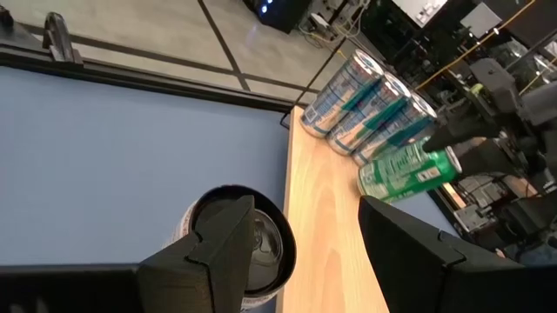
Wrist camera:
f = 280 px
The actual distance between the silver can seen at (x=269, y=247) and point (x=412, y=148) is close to 11.7 inches.
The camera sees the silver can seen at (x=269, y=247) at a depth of 5.1 inches.
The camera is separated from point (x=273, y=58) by 98.1 inches.
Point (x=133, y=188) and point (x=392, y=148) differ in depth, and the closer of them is point (x=133, y=188).
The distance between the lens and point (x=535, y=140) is 11.6 inches.
